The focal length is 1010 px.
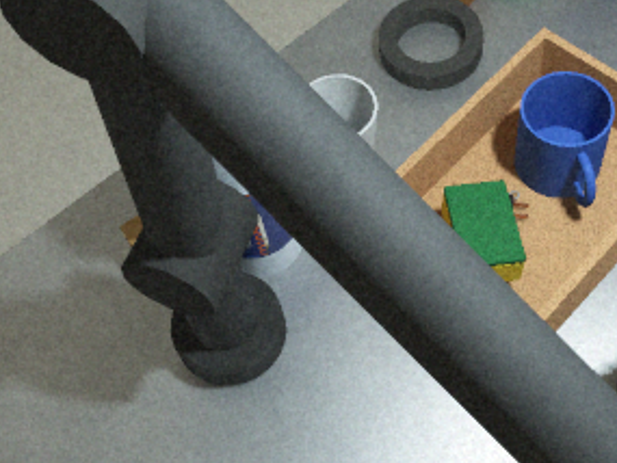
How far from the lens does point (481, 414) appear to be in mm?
508

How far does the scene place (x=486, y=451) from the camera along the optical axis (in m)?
0.89

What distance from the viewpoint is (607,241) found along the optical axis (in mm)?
895

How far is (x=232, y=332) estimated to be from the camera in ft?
2.96

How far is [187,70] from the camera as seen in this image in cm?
49.8

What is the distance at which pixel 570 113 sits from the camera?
3.331ft

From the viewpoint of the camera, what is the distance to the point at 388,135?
106.7 centimetres

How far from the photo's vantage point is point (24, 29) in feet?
1.73
